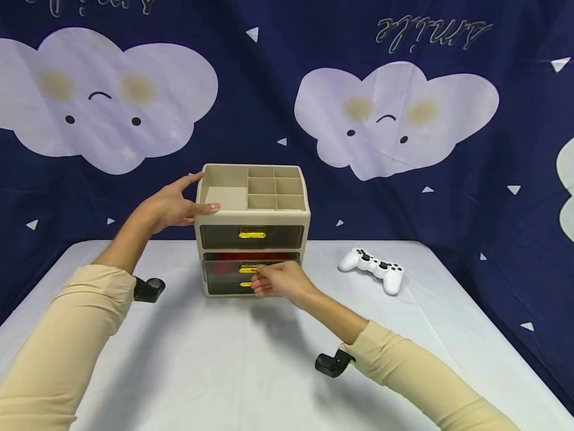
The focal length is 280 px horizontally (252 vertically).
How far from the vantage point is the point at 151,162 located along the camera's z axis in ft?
2.095

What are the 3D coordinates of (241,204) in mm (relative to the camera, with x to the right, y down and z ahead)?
(-91, -24, 550)

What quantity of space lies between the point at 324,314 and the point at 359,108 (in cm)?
47.3

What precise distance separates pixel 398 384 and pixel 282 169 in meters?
0.448

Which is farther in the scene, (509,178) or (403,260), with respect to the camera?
(403,260)

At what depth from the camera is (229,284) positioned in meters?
0.595

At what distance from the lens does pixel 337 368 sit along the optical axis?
0.398 meters

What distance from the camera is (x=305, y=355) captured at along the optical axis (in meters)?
0.528

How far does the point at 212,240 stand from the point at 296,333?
0.268 metres

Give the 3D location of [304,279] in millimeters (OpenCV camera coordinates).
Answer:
(28, 116, 457)

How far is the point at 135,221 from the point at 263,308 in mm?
361

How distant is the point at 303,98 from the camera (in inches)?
22.71

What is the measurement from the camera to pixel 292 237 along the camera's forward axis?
0.588 meters

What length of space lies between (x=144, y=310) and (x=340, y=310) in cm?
42.3

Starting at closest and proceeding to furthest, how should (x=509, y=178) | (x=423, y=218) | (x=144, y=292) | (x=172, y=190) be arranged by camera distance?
(x=144, y=292)
(x=172, y=190)
(x=509, y=178)
(x=423, y=218)

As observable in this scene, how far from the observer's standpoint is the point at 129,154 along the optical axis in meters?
0.613

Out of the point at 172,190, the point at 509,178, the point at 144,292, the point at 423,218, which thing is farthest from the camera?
the point at 423,218

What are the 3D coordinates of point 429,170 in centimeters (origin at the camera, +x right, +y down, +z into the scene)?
(34.6, -12.0, 69.9)

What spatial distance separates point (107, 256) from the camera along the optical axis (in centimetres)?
31.1

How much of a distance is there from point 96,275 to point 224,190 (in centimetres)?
34.7

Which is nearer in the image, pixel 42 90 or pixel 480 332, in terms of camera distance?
pixel 42 90

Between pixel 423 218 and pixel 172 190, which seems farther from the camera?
pixel 423 218

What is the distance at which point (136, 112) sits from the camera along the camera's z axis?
0.558 metres
